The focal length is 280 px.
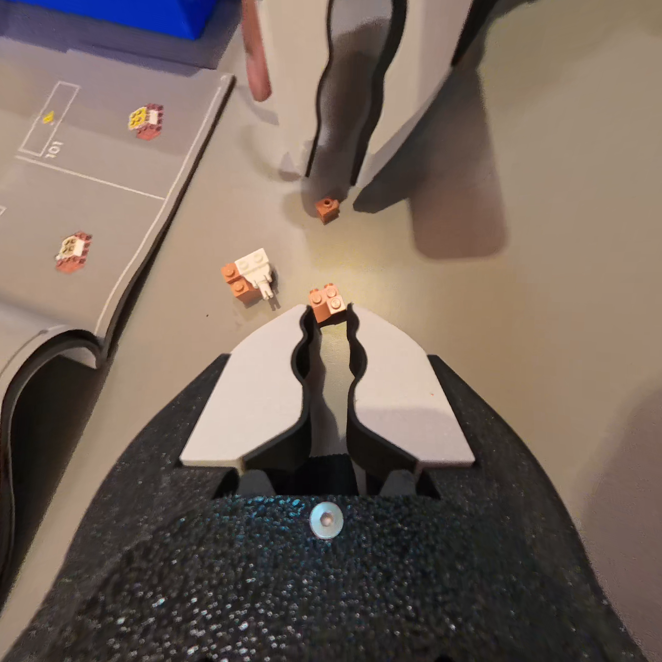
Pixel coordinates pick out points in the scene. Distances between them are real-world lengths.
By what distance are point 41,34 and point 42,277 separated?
193 mm

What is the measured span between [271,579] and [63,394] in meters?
0.176

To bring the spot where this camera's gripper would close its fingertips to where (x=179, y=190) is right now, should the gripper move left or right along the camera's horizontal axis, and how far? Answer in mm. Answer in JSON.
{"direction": "left", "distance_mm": 89}

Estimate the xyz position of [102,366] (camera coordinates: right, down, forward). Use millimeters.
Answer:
(-126, 20, 154)

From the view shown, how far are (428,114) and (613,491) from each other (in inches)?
8.32

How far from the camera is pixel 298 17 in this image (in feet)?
0.306

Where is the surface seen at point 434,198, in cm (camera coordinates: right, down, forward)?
(5.7, -7.3, 15.3)

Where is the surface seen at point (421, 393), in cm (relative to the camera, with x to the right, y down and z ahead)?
(2.6, 1.8, 7.9)

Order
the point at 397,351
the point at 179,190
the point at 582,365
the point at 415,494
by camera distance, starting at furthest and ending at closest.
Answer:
1. the point at 179,190
2. the point at 582,365
3. the point at 397,351
4. the point at 415,494

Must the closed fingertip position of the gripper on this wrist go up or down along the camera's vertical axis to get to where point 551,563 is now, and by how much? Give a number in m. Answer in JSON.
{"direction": "down", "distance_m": 0.050}

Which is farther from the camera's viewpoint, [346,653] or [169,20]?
[169,20]

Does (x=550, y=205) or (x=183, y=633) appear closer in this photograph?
(x=183, y=633)

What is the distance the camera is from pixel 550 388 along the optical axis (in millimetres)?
131

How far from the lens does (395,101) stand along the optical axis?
11.1 centimetres

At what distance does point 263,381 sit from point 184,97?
20.4cm

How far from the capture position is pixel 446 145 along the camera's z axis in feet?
0.517

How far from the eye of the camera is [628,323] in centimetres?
13.2

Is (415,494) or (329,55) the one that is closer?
(415,494)

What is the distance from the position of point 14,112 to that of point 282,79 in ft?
0.731

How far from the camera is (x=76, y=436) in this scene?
148 mm

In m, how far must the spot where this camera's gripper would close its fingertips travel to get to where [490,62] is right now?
0.176

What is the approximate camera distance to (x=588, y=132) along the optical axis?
0.150 meters

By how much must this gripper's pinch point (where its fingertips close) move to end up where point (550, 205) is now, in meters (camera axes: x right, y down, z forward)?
(0.116, -0.055, 0.003)

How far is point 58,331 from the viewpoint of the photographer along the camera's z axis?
127mm

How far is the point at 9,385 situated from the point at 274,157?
0.169 metres

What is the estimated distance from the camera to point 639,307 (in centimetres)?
13.3

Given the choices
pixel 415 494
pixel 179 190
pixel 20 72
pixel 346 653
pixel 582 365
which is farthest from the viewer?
pixel 20 72
